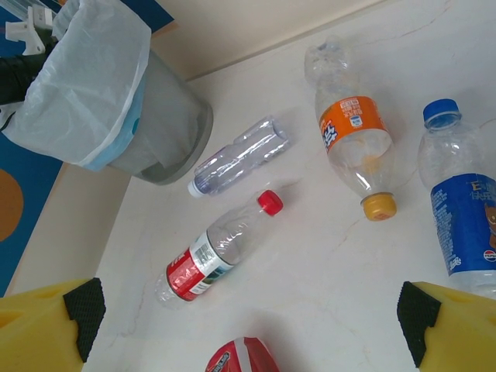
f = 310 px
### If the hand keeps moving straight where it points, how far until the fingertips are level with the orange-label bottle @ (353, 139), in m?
about 0.239 metres

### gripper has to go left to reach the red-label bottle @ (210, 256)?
yes

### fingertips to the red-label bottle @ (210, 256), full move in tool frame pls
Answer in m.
left by 0.051 metres, then down by 0.188 metres, then forward by 0.244 metres

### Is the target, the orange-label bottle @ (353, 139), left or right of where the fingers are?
right

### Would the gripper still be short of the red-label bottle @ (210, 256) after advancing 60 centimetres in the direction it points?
no

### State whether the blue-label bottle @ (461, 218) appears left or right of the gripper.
right

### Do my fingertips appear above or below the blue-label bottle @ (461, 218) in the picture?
below

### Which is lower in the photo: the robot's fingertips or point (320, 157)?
the robot's fingertips

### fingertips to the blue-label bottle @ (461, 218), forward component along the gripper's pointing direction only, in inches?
about 5.1 inches

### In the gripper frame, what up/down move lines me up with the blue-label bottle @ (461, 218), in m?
down by 0.055 metres

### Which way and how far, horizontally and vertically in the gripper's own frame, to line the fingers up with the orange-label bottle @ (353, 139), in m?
right by 0.108 metres, then down by 0.028 metres

